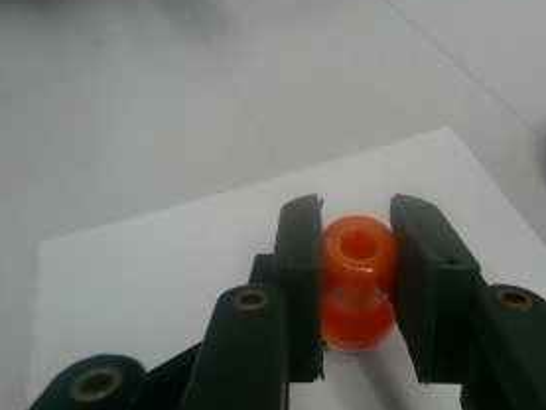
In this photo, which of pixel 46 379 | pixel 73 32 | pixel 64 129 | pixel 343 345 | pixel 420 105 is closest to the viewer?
pixel 343 345

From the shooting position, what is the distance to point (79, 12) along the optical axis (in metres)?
0.24

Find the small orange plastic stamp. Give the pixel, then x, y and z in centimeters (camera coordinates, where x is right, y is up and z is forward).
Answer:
(355, 284), at (1.7, -1.7, 8.8)

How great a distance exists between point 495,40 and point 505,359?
0.579ft

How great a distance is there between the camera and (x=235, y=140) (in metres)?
0.17

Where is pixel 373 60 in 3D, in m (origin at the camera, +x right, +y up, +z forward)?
(0.045, 0.064, 0.187)

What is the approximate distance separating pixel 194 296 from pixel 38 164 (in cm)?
9.1

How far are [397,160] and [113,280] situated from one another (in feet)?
0.33

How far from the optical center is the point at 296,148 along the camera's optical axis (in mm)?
161

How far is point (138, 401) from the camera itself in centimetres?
5.6

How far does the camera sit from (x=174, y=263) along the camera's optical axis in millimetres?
138

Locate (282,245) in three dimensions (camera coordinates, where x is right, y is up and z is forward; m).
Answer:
(0.002, -0.007, 0.080)

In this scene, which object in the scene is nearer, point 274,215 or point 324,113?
point 274,215

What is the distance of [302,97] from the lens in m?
0.18

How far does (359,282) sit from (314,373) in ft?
0.07

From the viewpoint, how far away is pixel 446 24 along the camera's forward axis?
0.20 meters

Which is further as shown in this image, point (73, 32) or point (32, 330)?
point (73, 32)

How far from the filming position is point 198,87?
0.626ft
